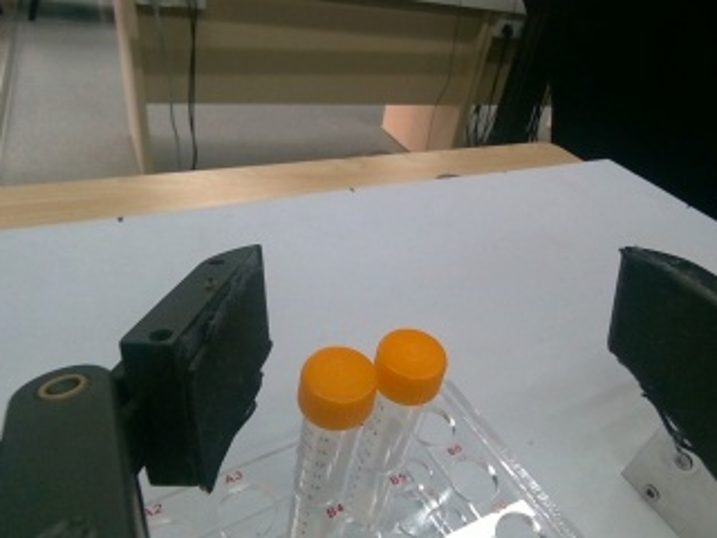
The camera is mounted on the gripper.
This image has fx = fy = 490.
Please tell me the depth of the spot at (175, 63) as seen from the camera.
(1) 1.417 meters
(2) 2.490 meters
1
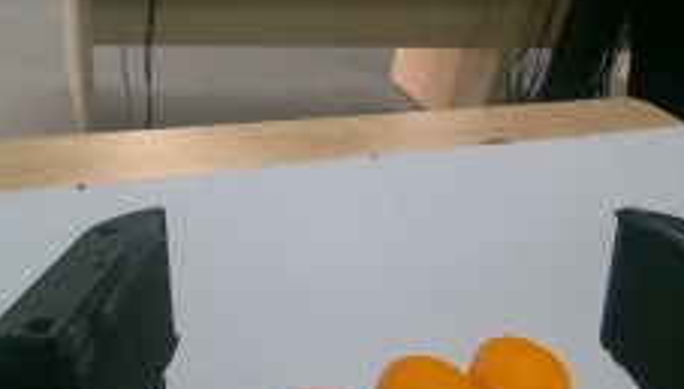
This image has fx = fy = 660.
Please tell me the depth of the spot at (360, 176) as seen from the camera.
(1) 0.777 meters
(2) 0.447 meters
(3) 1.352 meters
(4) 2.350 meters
2
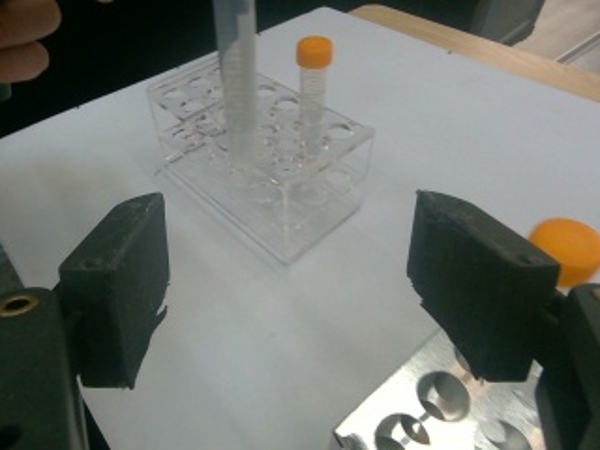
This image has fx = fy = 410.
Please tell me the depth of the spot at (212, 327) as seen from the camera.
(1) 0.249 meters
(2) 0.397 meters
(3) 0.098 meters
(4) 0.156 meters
1
